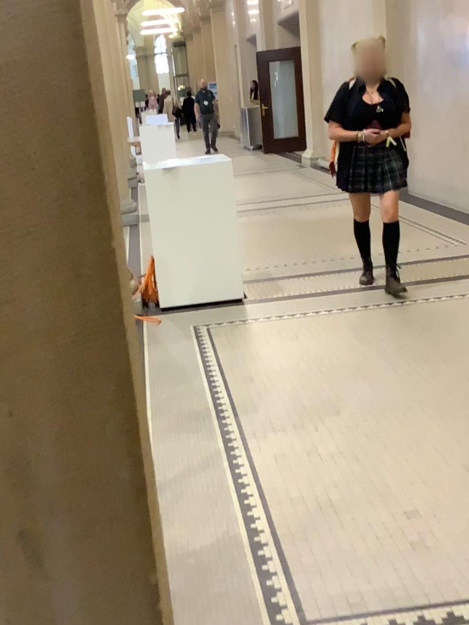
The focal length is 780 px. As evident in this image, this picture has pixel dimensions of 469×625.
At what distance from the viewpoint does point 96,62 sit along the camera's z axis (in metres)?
0.78

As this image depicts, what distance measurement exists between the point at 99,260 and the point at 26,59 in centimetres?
21

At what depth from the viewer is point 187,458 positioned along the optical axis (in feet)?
10.5

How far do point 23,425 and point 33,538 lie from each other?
0.47 ft

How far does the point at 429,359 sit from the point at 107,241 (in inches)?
137

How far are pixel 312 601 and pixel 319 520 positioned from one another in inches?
16.8

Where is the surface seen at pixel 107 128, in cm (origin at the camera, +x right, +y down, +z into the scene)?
(-13, -19, 78)

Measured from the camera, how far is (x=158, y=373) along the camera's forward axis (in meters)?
4.17

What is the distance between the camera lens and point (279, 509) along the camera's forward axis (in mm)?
2761

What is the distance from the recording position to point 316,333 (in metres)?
4.63

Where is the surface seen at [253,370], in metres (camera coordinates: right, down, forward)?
(0.10, 0.31, 4.14)

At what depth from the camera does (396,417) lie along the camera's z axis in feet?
11.2

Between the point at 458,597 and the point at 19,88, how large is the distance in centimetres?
200

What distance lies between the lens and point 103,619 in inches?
36.1

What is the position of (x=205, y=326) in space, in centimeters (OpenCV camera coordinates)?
(-18, 9, 494)

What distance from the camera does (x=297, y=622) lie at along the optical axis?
7.18ft

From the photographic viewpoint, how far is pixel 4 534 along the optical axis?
34.4 inches
